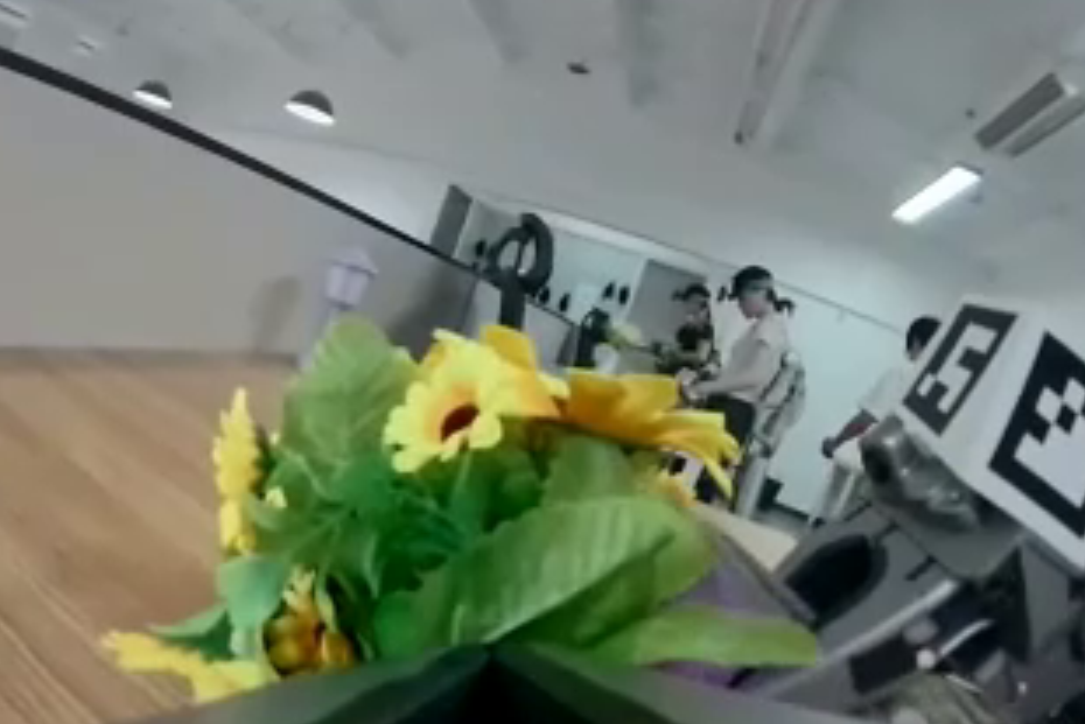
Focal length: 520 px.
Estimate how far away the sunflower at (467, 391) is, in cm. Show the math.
Actual span: about 3.8 cm
Endpoints: (386, 432), (520, 365)
Apparent span = sqrt((520 - 386)^2 + (432 - 365)^2) = 150 px
Distance = focal length * actual span / apparent span = 520 * 3.8 / 150 = 13.2 cm
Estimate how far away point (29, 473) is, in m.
0.24
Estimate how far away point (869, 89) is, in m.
3.20
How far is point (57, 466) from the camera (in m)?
0.26
